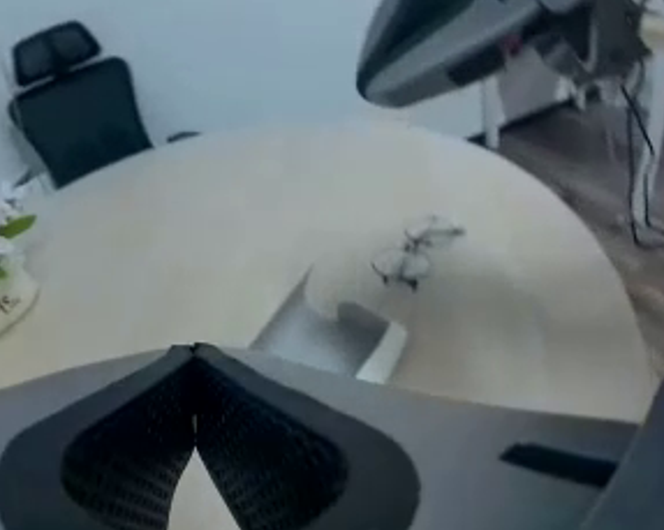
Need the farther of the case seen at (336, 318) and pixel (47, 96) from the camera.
Pixel (47, 96).

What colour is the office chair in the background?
Black

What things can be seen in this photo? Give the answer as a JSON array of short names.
["table", "office chair", "glasses", "open case", "potted plant", "gripper", "robot arm part", "cables"]

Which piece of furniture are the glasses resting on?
The table

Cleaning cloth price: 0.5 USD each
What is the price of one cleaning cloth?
One cleaning cloth costs 0.5 USD.

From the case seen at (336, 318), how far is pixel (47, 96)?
129.0 cm.

